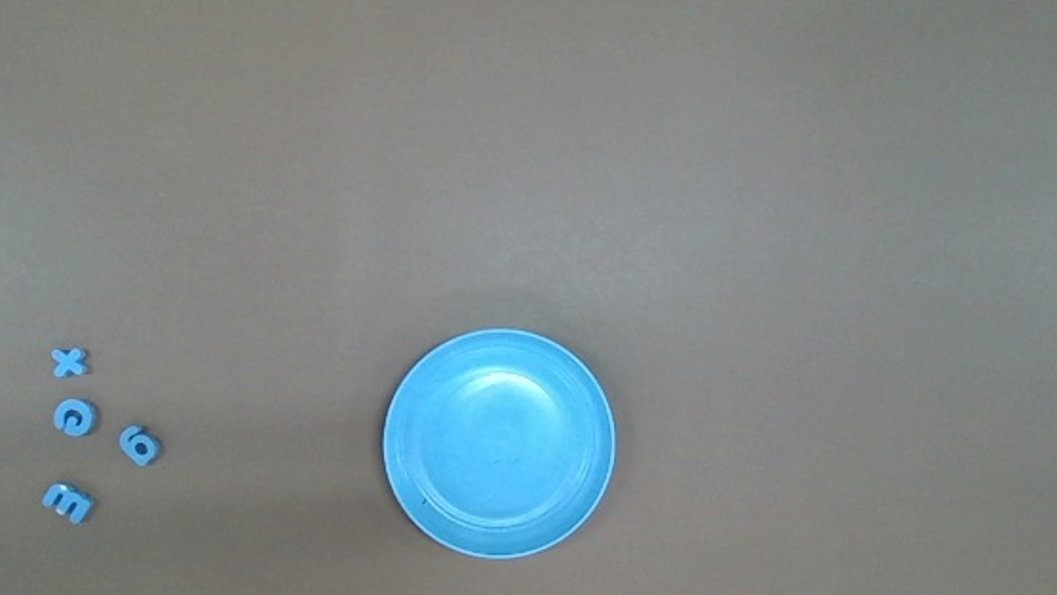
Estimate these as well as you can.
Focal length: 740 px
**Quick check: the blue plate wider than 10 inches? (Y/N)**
N

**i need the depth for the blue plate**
Looks like 25.5 inches.

